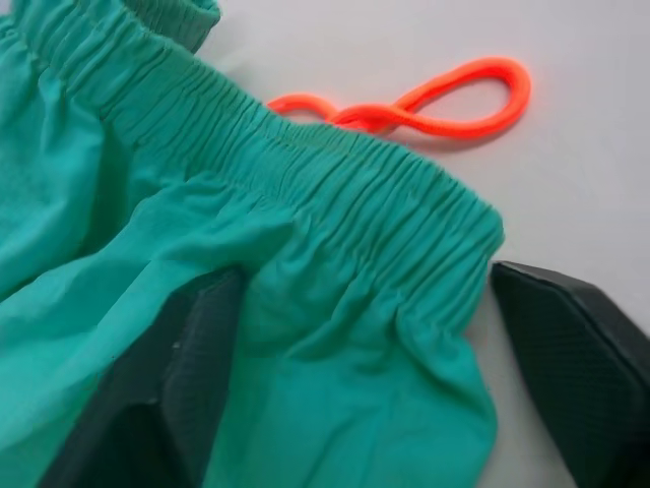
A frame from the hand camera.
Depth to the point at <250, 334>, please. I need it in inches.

The point at <250, 334> appears at a camera distance of 3.7 in.

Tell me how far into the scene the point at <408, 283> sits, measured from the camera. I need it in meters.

The depth of the point at <408, 283> is 0.087 m.

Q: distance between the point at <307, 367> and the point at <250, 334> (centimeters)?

distance from the point at <307, 367> to the point at <250, 334> is roughly 1.5 cm

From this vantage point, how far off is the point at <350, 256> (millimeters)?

The z-distance from the camera to the point at <350, 256> is 90 mm.

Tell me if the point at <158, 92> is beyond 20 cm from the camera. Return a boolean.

false

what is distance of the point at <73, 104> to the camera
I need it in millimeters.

The estimated depth of the point at <73, 104> from the camera is 106 mm.

